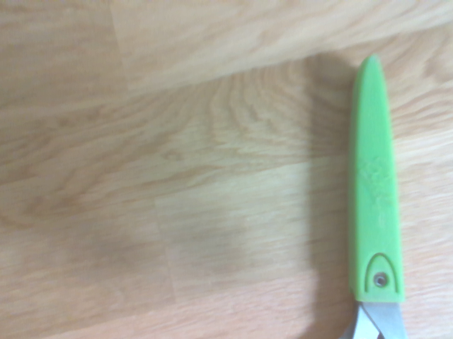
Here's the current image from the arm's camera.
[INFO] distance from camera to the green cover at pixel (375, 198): 18cm.
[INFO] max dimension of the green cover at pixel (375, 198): 10cm.
